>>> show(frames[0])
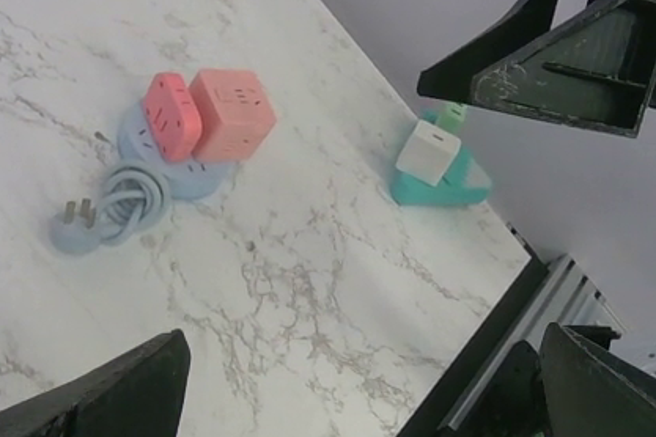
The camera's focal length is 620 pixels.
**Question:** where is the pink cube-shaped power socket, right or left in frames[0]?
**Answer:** Left

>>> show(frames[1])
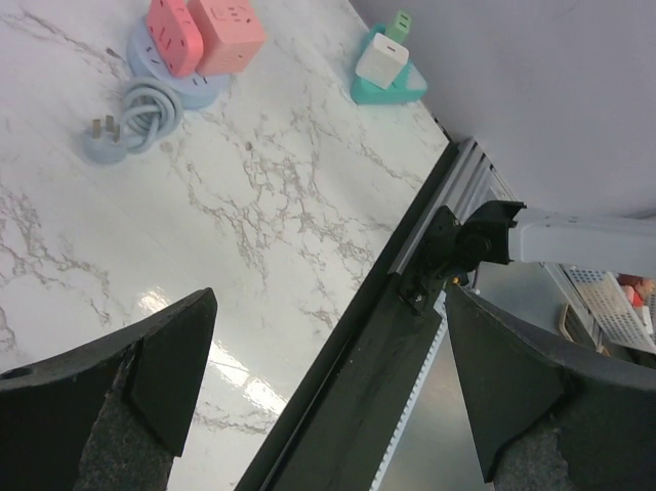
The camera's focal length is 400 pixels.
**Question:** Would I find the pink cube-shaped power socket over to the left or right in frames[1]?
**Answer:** Left

